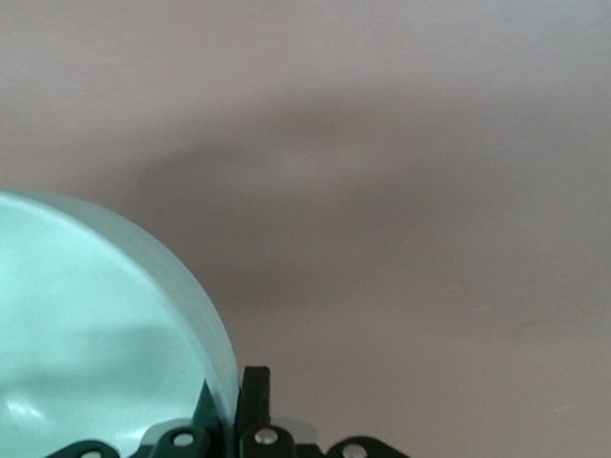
the surface at (x=405, y=300) observed depth (cm)	33
the surface at (x=453, y=149) observed depth (cm)	30
the surface at (x=509, y=442) observed depth (cm)	34
the surface at (x=61, y=444) observed depth (cm)	19
the surface at (x=208, y=118) observed depth (cm)	32
